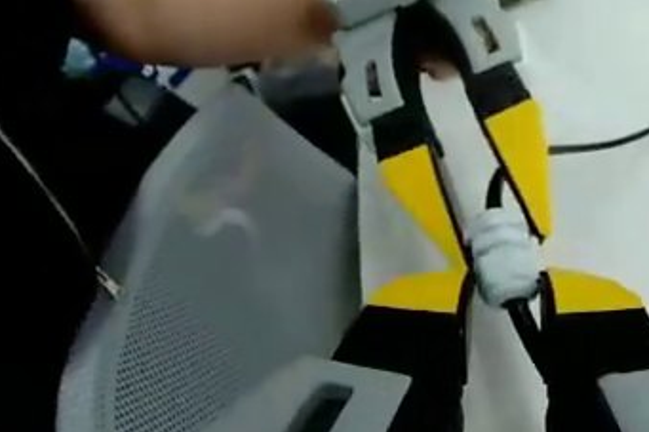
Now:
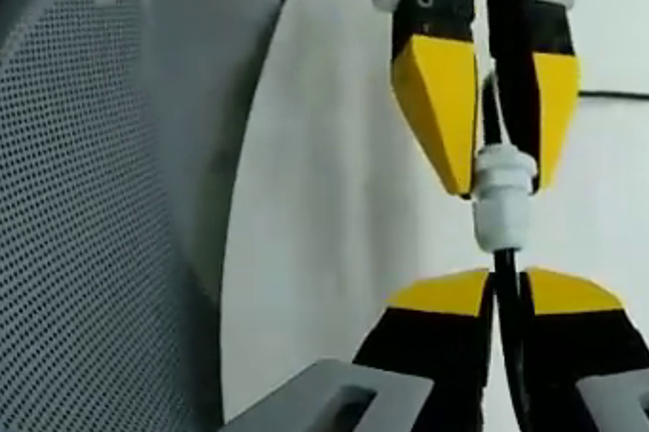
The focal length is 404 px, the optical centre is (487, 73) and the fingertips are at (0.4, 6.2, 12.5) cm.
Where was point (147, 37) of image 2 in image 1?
[252, 248]
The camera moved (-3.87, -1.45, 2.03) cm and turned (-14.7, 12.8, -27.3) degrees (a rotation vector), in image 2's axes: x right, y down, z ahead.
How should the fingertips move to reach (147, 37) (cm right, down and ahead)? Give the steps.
Match in image 1: (252, 248)
Lens distortion: too large to triangulate
Depth by eye ≈ 18.1 cm
Right of the camera ≈ -20.8 cm
Down from the camera ≈ -2.2 cm
Offset = (right, down, depth) - fingertips = (-20.8, -2.2, 18.1) - (0.4, 6.2, 12.5) = (-21.2, -8.4, 5.6) cm
Between the fingers? no
